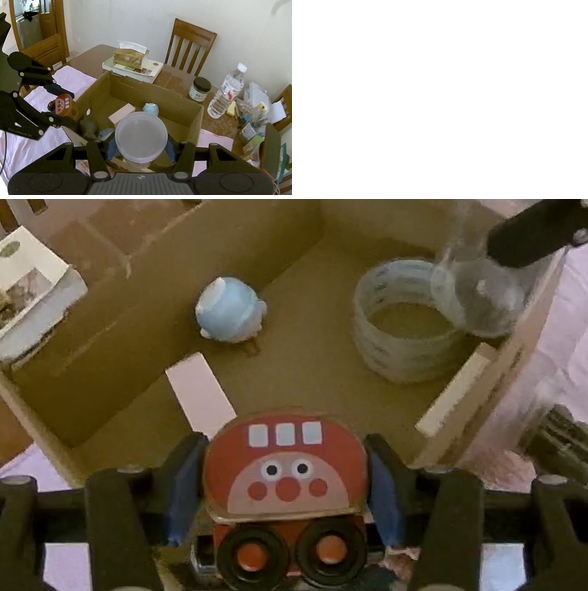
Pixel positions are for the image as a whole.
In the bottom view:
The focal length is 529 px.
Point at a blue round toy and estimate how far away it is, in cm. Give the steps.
Position in the image: (228, 312)
Edge pixels: (199, 297), (261, 328)
Apparent size = sqrt((261 - 199)^2 + (328 - 297)^2) = 69 px
Actual size: about 5.0 cm
Distance from the camera = focal length * actual size / apparent size = 529 * 5.0 / 69 = 38.3 cm
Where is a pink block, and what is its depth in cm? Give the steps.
Position in the image: (200, 395)
Edge pixels: (181, 408), (220, 385)
Apparent size = sqrt((220 - 181)^2 + (408 - 385)^2) = 45 px
Actual size: about 2.9 cm
Distance from the camera = focal length * actual size / apparent size = 529 * 2.9 / 45 = 34.1 cm
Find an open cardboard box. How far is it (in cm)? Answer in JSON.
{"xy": [165, 241], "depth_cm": 34.4}
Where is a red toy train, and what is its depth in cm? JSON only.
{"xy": [283, 474], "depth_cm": 12.6}
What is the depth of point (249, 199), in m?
0.382
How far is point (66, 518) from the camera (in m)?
0.090
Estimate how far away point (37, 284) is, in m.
0.460
